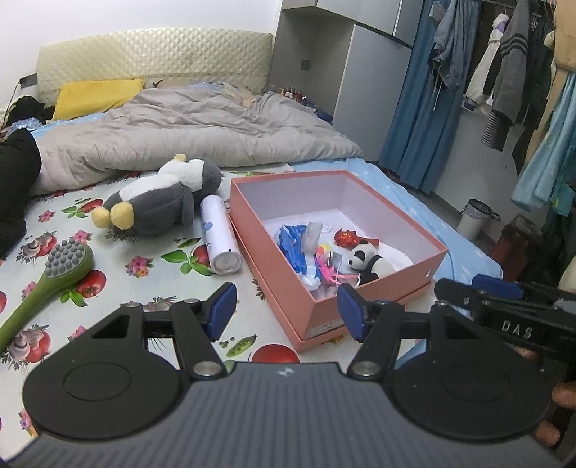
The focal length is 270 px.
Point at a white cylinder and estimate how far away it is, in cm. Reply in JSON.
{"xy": [223, 249], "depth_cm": 46.3}
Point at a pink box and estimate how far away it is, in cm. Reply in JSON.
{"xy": [337, 198], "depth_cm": 71.0}
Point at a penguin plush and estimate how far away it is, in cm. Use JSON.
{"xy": [157, 202], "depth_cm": 45.7}
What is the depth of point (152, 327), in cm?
8.3
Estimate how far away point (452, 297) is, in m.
0.17
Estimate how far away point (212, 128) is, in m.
0.82
